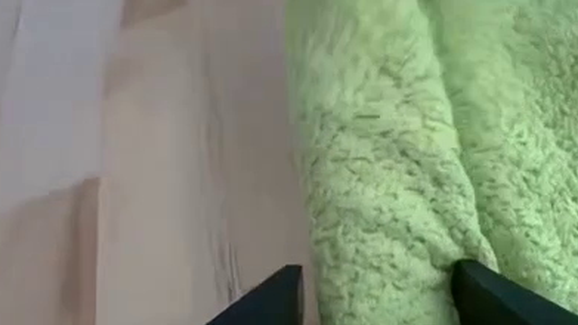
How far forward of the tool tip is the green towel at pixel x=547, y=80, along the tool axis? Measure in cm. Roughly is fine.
The green towel is 5 cm ahead.
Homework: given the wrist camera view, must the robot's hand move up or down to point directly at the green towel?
It has to go up to point at the green towel.
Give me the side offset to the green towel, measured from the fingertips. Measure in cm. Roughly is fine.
Close to 5 cm right.
